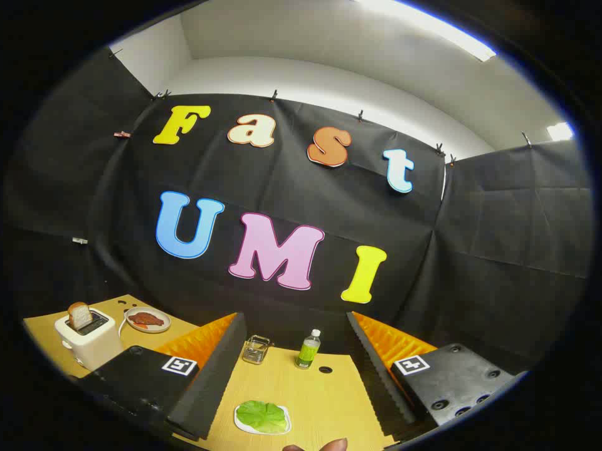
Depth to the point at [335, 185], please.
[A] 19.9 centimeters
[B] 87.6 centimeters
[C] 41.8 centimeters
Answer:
B
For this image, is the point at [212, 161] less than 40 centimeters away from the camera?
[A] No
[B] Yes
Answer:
A
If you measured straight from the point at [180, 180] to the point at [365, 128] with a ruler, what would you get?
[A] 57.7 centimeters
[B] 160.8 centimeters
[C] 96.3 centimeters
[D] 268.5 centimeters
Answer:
C
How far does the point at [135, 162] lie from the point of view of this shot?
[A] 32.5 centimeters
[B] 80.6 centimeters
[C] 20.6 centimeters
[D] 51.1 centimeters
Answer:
B
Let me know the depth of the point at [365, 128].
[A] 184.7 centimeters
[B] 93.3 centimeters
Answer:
B
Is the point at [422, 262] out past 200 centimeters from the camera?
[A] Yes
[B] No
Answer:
B
